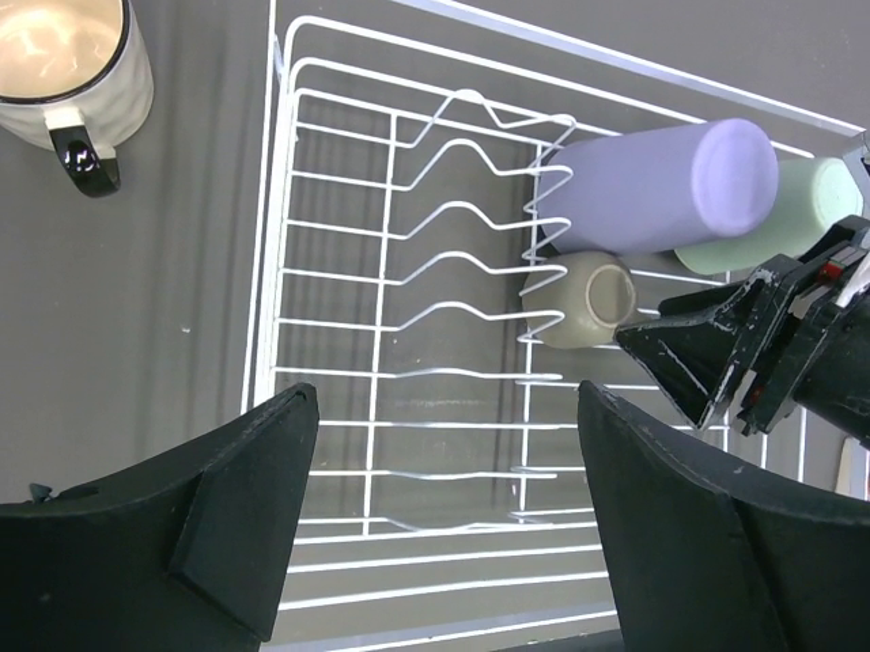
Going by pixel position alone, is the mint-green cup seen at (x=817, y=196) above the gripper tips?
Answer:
Yes
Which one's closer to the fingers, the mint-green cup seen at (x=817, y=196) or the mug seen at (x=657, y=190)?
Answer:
The mug
